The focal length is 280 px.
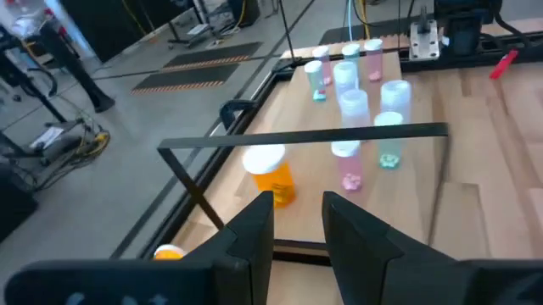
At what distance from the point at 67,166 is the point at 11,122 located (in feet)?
5.027

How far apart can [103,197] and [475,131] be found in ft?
6.915

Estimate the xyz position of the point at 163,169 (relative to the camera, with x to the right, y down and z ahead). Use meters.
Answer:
(-0.774, 0.098, 1.918)

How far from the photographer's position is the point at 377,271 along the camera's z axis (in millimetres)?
61

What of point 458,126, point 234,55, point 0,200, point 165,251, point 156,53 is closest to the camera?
point 165,251

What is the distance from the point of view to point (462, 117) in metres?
0.398

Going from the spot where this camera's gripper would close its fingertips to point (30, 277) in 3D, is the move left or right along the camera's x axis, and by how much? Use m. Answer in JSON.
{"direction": "left", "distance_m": 0.041}

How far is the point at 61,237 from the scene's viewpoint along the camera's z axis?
5.523 ft

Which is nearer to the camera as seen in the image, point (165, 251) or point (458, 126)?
point (165, 251)

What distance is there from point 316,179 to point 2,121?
4292 mm

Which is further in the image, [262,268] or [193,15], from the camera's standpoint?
[193,15]

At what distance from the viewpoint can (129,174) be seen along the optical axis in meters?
1.981

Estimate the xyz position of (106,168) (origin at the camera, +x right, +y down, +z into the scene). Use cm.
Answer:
(-131.5, 10.3, 214.3)

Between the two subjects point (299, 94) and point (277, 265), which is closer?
point (277, 265)

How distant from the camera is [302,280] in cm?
28.9

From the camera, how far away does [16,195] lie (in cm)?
190.5

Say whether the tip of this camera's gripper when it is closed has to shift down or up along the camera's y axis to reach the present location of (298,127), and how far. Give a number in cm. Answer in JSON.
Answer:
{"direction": "up", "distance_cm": 6.1}

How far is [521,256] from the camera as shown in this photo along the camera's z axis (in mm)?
250

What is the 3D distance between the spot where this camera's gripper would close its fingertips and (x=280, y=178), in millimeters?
176

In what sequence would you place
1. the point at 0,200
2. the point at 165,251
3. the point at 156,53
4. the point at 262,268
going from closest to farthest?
the point at 262,268, the point at 165,251, the point at 0,200, the point at 156,53

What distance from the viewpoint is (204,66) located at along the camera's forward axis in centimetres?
320.6

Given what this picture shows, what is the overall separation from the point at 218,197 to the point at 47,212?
7.136ft

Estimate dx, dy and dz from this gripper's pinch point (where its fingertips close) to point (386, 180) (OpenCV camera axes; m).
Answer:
(0.112, 0.009, 0.188)

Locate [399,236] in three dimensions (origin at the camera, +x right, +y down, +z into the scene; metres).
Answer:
(0.031, 0.020, 0.068)

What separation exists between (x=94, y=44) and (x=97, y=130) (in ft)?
6.774

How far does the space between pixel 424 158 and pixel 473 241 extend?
12.4 cm

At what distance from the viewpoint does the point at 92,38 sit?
388.3 cm
